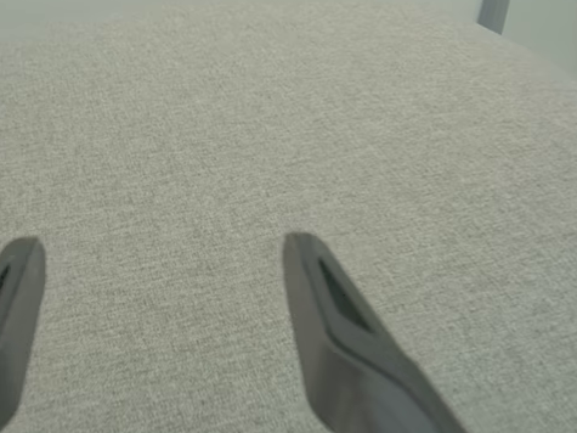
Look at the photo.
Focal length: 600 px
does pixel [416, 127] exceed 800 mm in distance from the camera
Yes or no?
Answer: no
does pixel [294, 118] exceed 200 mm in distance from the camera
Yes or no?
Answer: yes
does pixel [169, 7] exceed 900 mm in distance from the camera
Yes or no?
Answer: no
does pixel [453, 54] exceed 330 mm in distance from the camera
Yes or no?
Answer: yes
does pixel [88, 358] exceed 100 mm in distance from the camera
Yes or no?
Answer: yes
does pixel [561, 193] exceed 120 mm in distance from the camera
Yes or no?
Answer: yes
